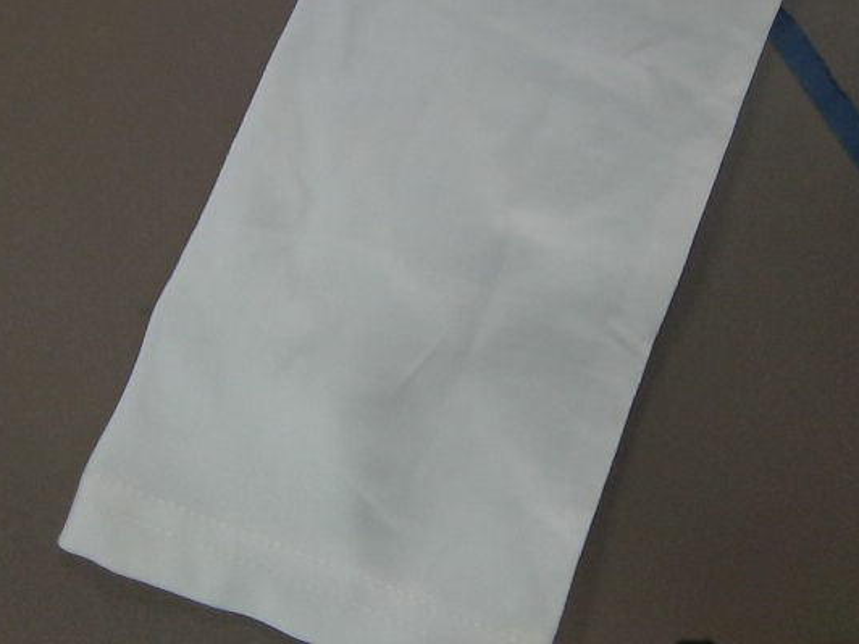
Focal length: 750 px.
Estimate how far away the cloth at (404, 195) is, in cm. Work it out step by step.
Real size ~ 12.6 cm
Opposite edges: (237, 134), (671, 293)
Size in the image = sqrt((671 - 237)**2 + (293 - 134)**2) = 462 px
Depth = focal length * real size / size in the image = 750 * 12.6 / 462 = 20.5 cm
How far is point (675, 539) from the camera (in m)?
0.182
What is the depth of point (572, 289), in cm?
19.8
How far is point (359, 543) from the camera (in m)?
0.183
